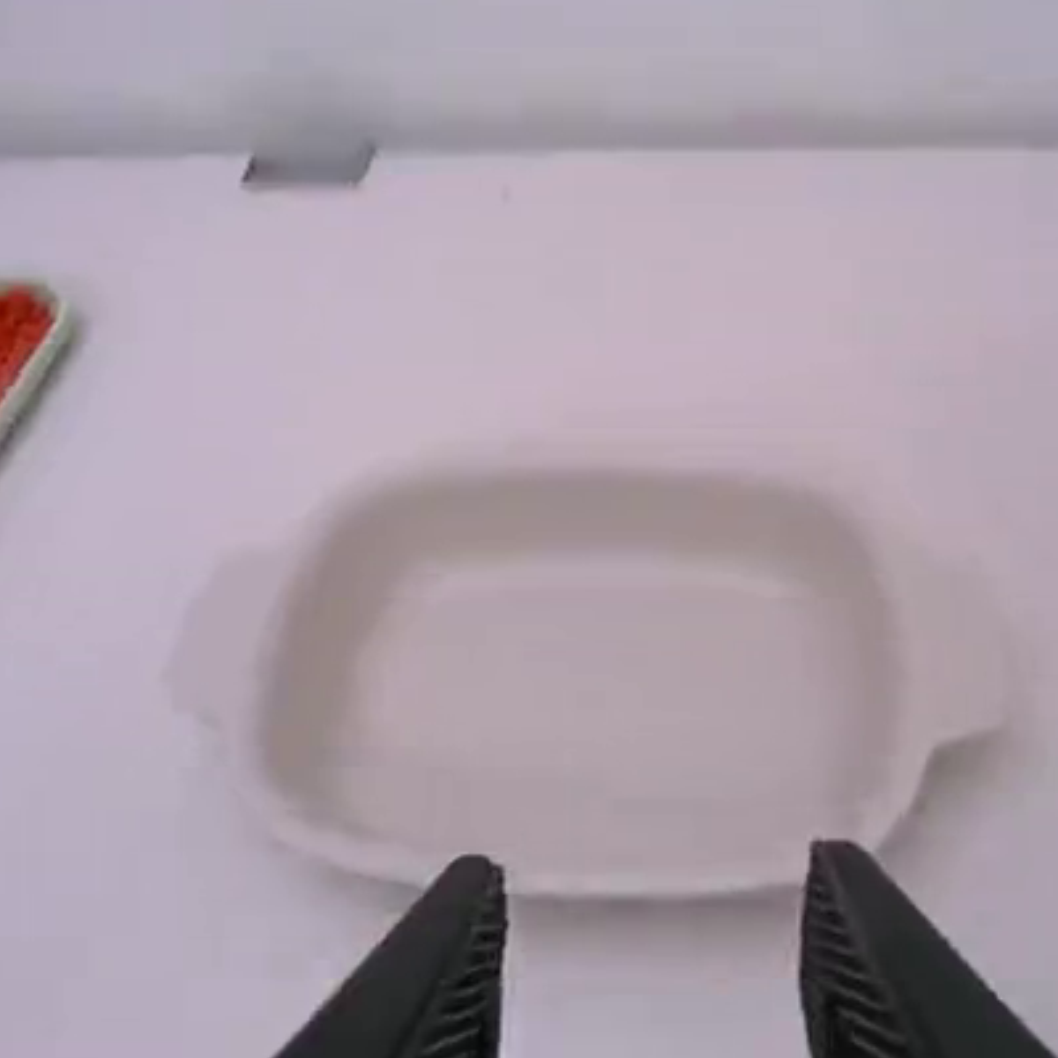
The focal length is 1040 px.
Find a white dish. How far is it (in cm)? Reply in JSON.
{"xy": [622, 673], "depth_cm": 33.5}
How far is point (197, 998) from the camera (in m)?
0.280
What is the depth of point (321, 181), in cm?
53.3
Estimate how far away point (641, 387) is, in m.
0.421
